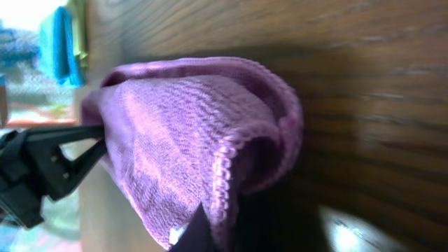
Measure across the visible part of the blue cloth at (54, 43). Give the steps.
Actual size ≈ 13.1 cm
Edge pixels: (49, 16), (64, 86)
Size in pixels = √((64 − 49)² + (86 − 16)²) = 72 px
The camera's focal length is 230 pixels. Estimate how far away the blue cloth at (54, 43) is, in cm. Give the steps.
Depth = focal length × actual size ÷ size in pixels = 230 × 13.1 ÷ 72 = 41.8 cm
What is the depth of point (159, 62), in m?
0.144
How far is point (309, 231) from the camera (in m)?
0.070
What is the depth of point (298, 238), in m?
0.074
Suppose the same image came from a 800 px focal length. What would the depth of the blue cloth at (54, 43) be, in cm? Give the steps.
Depth = focal length × actual size ÷ size in pixels = 800 × 13.1 ÷ 72 = 145.6 cm
